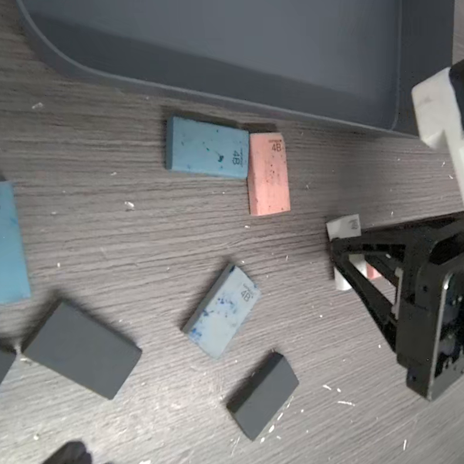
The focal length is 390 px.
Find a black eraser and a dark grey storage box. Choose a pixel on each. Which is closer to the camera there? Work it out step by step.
Black eraser: at (272, 385), depth ≈ 24.2 cm
Dark grey storage box: at (233, 5), depth ≈ 21.5 cm
Compare the depths: 21.5 < 24.2
Closer: dark grey storage box
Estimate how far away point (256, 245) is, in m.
0.24
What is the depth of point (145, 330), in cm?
19.9
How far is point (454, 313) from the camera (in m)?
0.18
